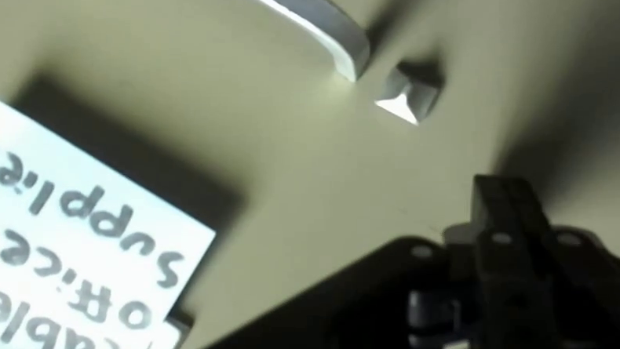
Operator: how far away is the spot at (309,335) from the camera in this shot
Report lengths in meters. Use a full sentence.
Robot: From the viewpoint of this photo, the spot at (309,335) is 0.100m away.
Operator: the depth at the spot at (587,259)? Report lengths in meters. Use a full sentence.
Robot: The z-distance from the camera to the spot at (587,259) is 0.116m.
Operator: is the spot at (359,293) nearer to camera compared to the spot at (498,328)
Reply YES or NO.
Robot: NO.
